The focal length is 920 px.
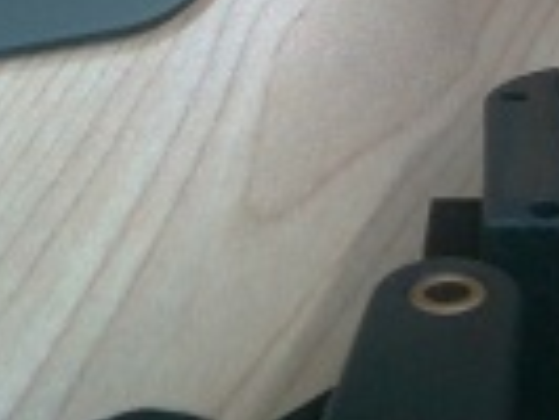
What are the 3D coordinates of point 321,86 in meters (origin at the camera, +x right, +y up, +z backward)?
(0.006, 0.016, -0.117)

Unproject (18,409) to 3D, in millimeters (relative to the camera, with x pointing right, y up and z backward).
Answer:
(-26, -21, -107)

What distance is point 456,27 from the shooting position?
118 mm

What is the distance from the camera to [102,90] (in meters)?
0.119

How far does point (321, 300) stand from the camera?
10.8 centimetres

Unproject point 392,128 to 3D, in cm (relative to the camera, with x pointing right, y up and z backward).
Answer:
(1.4, 1.0, -11.4)

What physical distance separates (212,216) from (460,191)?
0.029 m

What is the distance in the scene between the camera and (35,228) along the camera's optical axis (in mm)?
114

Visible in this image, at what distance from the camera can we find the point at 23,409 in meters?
0.107

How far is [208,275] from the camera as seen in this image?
110 millimetres

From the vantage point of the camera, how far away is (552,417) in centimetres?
7.6

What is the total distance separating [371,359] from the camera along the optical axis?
0.217ft

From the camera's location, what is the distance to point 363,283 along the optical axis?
109 millimetres

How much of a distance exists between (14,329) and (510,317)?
6.2cm
